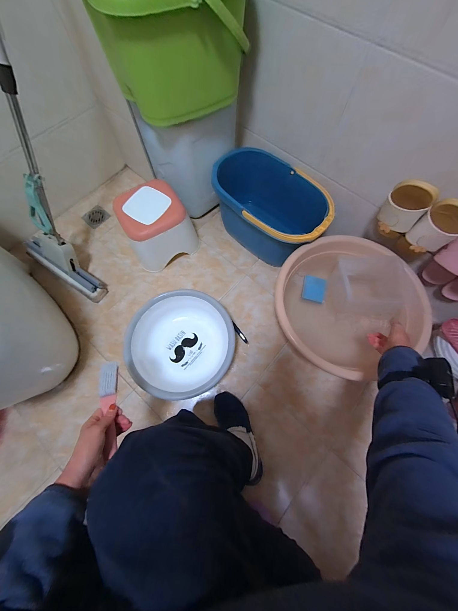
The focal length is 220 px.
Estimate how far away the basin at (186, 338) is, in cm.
75.6
